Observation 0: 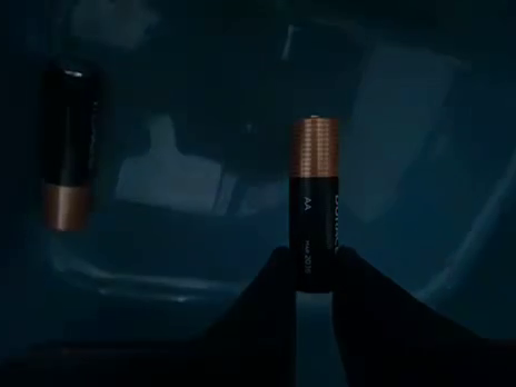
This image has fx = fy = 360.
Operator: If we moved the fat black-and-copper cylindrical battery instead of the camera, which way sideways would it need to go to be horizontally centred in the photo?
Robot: right
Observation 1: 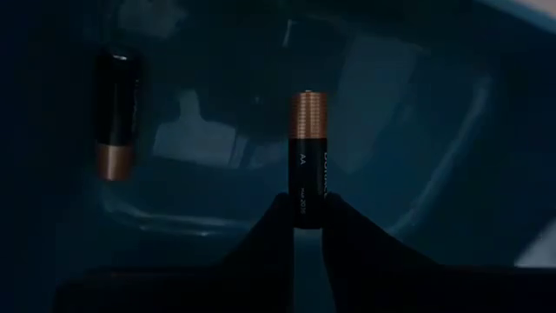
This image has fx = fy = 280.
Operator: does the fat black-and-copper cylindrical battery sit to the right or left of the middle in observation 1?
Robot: left
